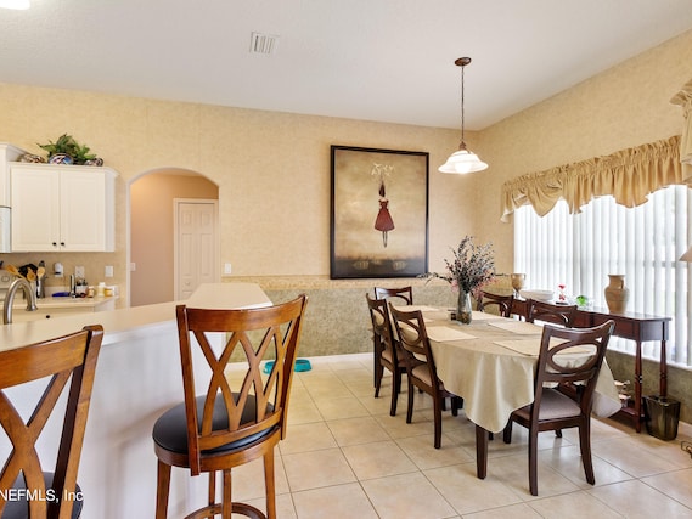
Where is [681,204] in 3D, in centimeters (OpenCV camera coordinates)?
(258, -42, 290)

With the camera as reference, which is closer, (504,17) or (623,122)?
(504,17)

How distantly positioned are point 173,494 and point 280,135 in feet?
12.4

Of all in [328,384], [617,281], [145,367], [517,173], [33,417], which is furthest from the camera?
[517,173]

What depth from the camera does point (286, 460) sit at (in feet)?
7.87

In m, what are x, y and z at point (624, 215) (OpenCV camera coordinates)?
(2.48, -0.39, 3.35)

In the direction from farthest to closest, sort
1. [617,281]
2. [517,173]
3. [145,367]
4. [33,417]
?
[517,173] → [617,281] → [145,367] → [33,417]

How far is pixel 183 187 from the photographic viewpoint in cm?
624

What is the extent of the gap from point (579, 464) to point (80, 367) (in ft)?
9.14

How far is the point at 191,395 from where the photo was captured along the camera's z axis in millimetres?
1170

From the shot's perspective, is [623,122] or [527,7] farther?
[623,122]

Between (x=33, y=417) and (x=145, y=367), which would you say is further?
(x=145, y=367)

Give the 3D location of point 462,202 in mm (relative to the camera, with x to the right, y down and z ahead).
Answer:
(1611, -790, 5147)

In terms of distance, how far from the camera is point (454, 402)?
3.07m

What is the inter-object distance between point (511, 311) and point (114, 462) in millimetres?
3290

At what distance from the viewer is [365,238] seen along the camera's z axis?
471 centimetres

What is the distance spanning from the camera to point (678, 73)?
2890 millimetres

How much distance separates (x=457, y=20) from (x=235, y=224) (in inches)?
117

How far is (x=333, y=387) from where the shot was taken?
369 centimetres

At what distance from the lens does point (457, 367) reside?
228 cm

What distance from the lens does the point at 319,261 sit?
15.1 ft

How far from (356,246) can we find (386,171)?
1.03 metres

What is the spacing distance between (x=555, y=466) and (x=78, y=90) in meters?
5.32
